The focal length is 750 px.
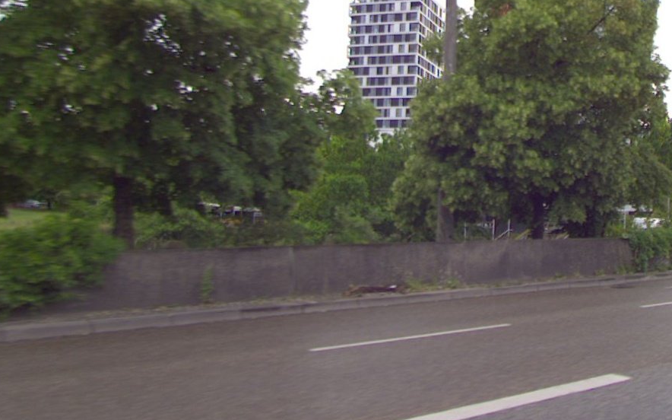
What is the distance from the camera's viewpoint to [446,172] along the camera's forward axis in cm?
1609

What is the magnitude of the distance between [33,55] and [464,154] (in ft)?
28.5

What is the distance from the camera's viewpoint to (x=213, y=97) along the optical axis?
454 inches

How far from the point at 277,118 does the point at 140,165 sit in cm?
350

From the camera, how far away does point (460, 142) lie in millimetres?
16128

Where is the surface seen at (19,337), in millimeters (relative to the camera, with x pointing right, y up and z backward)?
(-3791, -1486, -9921)

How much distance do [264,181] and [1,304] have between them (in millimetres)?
4613

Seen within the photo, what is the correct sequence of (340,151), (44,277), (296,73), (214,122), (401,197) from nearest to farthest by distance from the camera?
(44,277)
(214,122)
(296,73)
(401,197)
(340,151)

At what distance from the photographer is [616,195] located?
18.5 m

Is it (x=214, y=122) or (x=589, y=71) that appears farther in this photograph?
(x=589, y=71)

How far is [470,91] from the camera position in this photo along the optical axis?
15882 millimetres

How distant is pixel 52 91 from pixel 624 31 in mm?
12567

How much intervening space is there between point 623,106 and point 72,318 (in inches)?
492

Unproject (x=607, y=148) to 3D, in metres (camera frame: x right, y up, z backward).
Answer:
(6.05, 1.30, -16.18)

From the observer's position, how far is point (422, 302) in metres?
12.7

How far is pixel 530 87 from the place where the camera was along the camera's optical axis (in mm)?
16129

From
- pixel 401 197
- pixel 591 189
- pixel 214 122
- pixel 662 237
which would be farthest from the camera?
pixel 401 197

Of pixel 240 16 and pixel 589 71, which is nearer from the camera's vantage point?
pixel 240 16

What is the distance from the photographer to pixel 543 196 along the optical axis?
1867 centimetres

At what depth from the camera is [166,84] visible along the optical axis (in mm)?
13334

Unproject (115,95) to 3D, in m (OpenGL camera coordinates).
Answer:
(-3.01, 1.55, -11.05)

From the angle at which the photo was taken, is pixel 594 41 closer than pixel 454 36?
No

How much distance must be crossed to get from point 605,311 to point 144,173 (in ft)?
24.1
